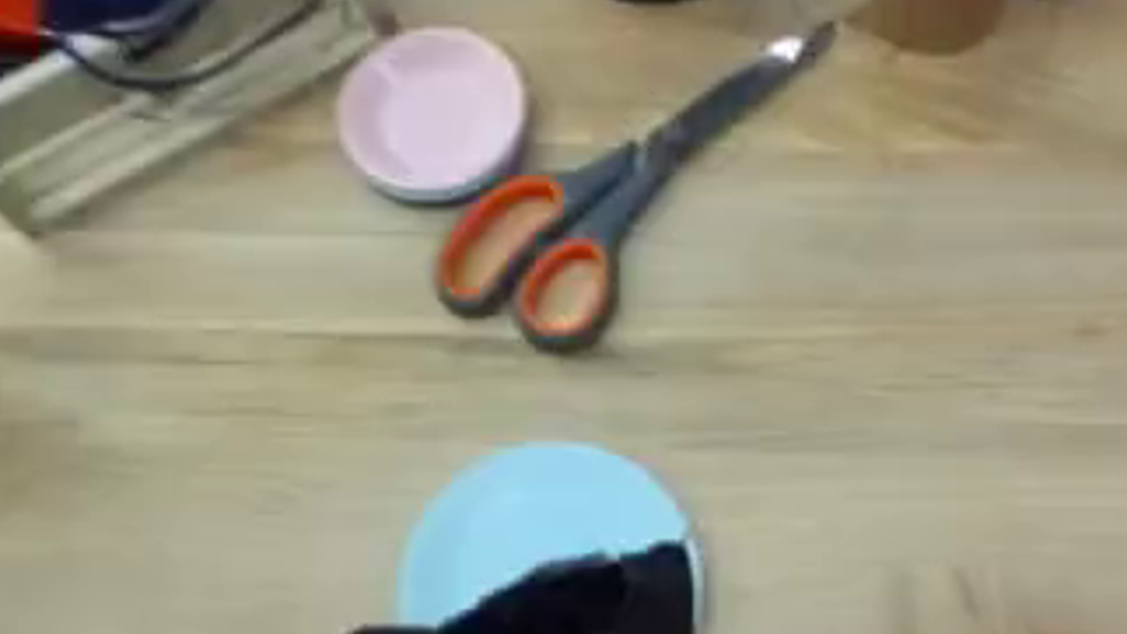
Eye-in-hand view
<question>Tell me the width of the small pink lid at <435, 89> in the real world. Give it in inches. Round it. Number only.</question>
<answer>3</answer>
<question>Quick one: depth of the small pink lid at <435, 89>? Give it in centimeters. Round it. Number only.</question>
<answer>55</answer>
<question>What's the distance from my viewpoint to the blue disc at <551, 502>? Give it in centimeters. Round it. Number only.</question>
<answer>50</answer>
